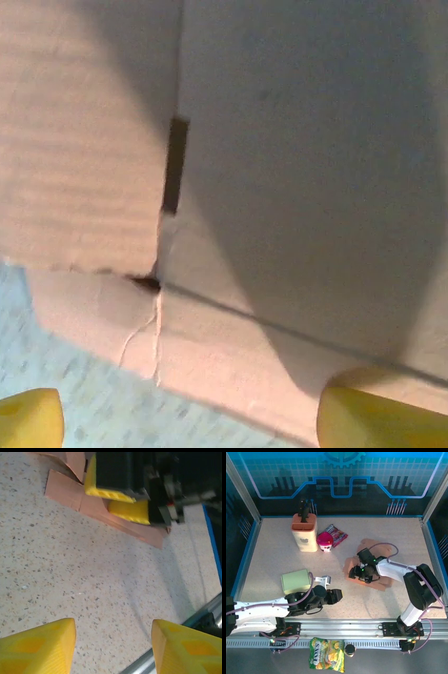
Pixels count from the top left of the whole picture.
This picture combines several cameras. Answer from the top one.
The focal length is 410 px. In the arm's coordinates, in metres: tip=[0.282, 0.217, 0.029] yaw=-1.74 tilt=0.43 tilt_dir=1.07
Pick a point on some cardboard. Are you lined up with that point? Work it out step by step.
Cardboard: at (298, 158)
Where the gripper would land: (216, 368)
Error right in the picture ≈ 0.018 m
Error up in the picture ≈ 0.054 m
Picture right, in the arm's axes = (cos(yaw), sin(yaw)) = (cos(-1.74), sin(-1.74)) = (-0.168, -0.986)
Picture up, in the arm's axes = (-sin(yaw), cos(yaw)) = (0.986, -0.168)
Move = error right × picture right + error up × picture up = 0.018 × (-0.168, -0.986) + 0.054 × (0.986, -0.168) = (0.050, -0.027) m
New position = tip + move = (0.282, 0.217) + (0.050, -0.027) = (0.332, 0.190) m
Length of the move = √(0.050² + (-0.027)²) = 0.057 m
Lined up (within 0.02 m)? 0.057 ≥ 0.02, so no
